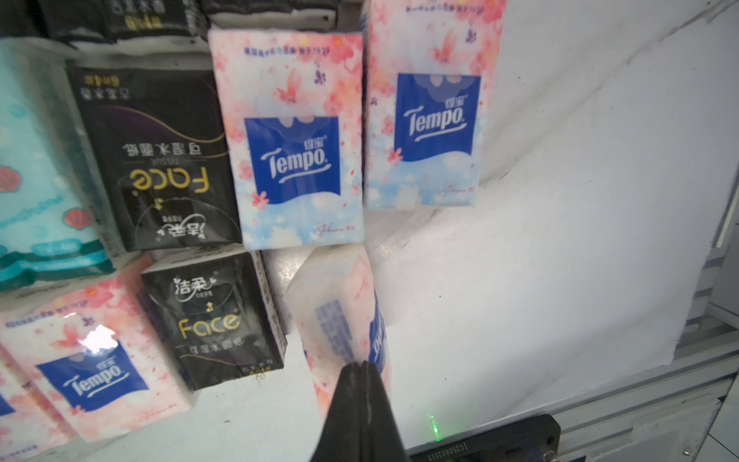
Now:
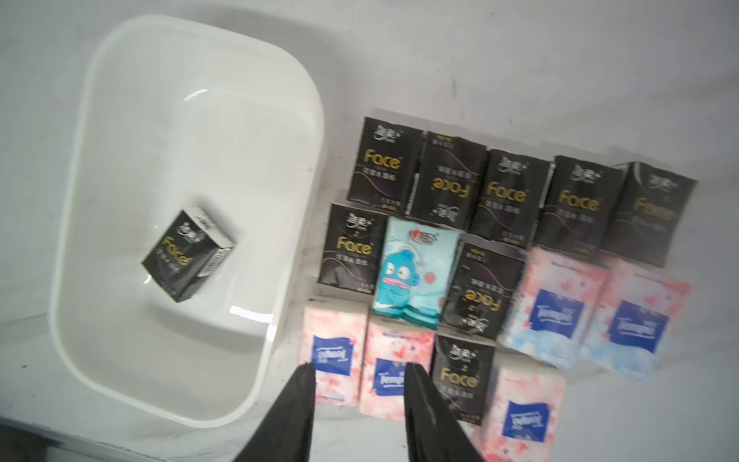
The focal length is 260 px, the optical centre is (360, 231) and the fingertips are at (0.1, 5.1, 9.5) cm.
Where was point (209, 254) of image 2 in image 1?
out of view
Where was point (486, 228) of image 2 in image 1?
[74, 12]
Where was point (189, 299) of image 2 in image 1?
out of view
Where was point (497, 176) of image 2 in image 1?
out of view
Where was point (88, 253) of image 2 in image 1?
out of view
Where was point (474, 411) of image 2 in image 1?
[260, 357]
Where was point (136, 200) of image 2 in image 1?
out of view
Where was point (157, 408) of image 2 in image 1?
out of view
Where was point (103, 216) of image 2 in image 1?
out of view
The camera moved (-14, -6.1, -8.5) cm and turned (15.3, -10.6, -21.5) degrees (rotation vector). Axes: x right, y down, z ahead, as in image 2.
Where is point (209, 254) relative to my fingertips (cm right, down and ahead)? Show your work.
Same point in image 1: out of view, so can't triangulate
Estimated depth ≈ 21.2 cm
Right of the camera ≈ -12.3 cm
Down from the camera ≈ 1.7 cm
From the fingertips = (right, down, depth) - fingertips = (-12.3, 1.7, 21.2) - (0.1, 5.1, 9.5) = (-12.4, -3.4, 11.7) cm
Is that point where the fingertips would close? no
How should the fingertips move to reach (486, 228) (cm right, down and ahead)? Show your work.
Same point in image 1: (74, 12)
Lens distortion: small
Corrected for the turn = (74, 12) rotated by (-15.3, 10.6, 21.5) degrees = (256, 74)
Shift in x = 256 - 486 = -230 px
Pixels from centre = 256 - 360 = -104 px
Depth = (focal length * move right - pixels from centre * move ahead) / shift = (260 * (-14) - (-104) * (-8.5)) / (-230) = (-3640 - 884) / (-230) = -4524 / (-230) = 19.7 cm
Right of the camera = (x - centre x) * depth / focal length = (486 - 360) * 19.7 / 260 = 9.5 cm
Down from the camera = (y - centre y) * depth / focal length = (228 - 231) * 19.7 / 260 = -0.2 cm
From the fingertips = (right, down, depth) - fingertips = (9.5, -0.2, 19.7) - (0.1, 5.1, 9.5) = (9.4, -5.3, 10.2) cm
Is that point where the fingertips would close? no
